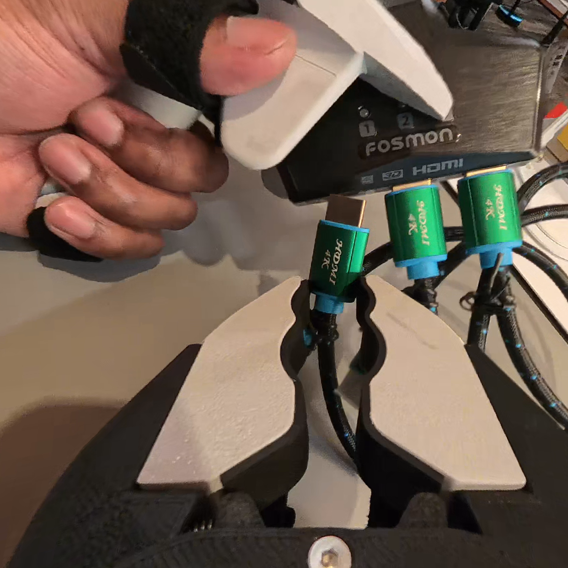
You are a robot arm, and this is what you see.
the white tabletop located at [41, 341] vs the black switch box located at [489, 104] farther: the white tabletop
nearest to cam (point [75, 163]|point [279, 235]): point [75, 163]
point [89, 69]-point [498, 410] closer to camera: point [498, 410]
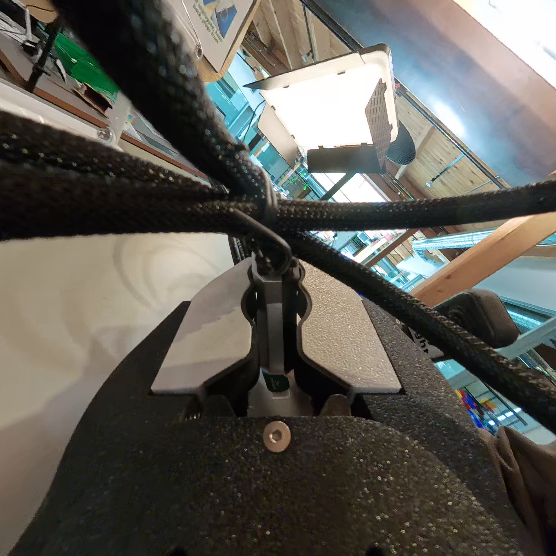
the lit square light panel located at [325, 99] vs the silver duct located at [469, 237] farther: the silver duct
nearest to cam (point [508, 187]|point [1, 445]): point [1, 445]
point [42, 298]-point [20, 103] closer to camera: point [42, 298]
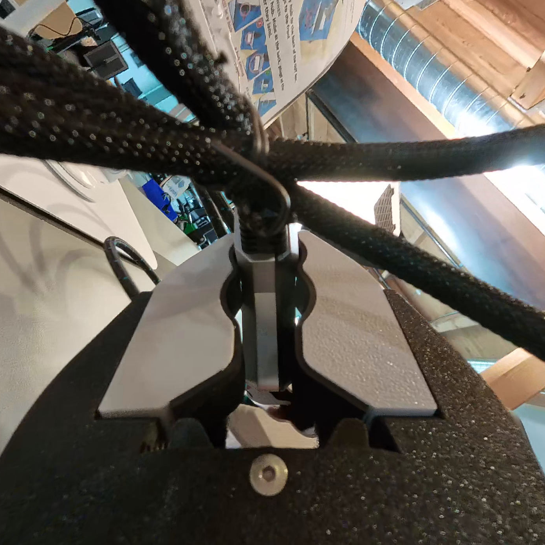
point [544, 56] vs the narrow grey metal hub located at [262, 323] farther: point [544, 56]
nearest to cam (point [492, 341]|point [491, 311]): point [491, 311]
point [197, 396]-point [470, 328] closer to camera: point [197, 396]
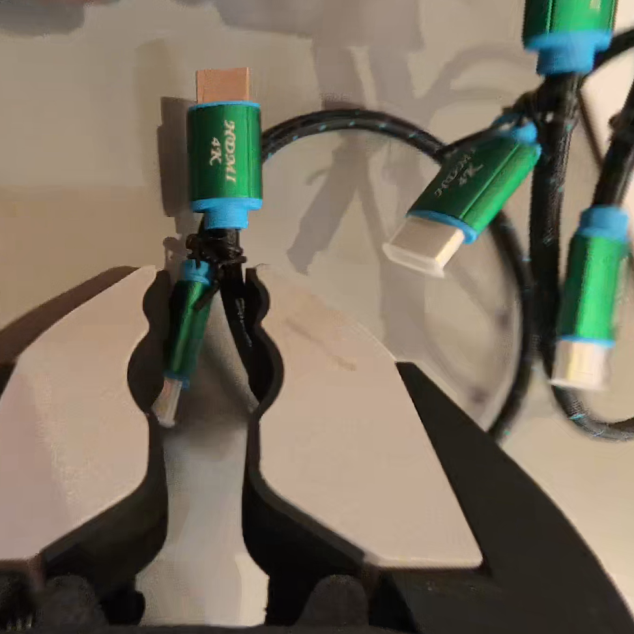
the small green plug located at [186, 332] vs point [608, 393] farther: point [608, 393]
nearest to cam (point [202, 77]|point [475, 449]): point [475, 449]
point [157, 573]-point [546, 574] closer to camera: point [546, 574]
